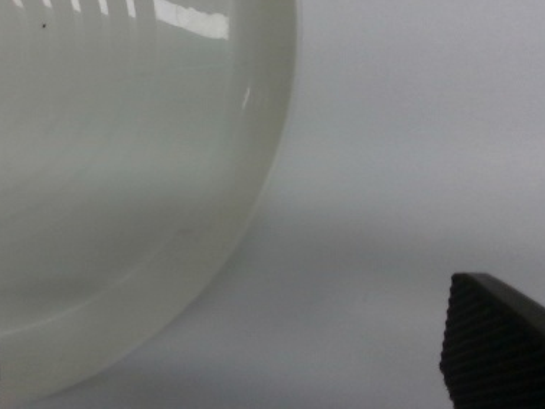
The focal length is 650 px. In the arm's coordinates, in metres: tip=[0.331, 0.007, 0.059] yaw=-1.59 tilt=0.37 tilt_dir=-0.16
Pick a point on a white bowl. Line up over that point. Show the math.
White bowl: at (16, 48)
Spot straight below the gripper: (210, 275)
Gap right in the image: about -0.052 m
Gap up in the image: about 0.061 m
Image right, in the arm's axes = (cos(yaw), sin(yaw)) = (cos(-1.59), sin(-1.59)) = (-0.019, -1.000)
Image up, in the arm's axes = (-sin(yaw), cos(yaw)) = (1.000, -0.019)
Move = gap right * image right + gap up * image up = -0.052 * (-0.019, -1.000) + 0.061 * (1.000, -0.019) = (0.062, 0.051) m
New position = tip + move = (0.331, 0.007) + (0.062, 0.051) = (0.393, 0.058) m
Distance to move = sqrt(0.062^2 + 0.051^2) = 0.080 m
Lined up to begin with (within 0.02 m)? 0.080 >= 0.02, so no
